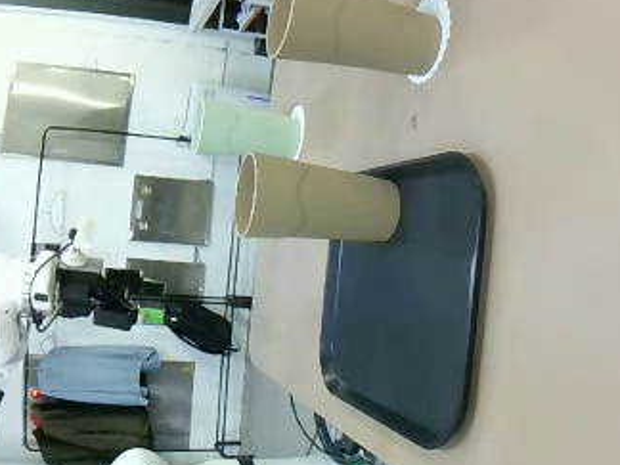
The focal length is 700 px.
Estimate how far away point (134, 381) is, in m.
4.203
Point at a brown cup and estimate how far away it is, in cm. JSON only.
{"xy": [289, 198], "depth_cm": 65.0}
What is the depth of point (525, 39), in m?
0.516
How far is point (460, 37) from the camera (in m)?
0.614
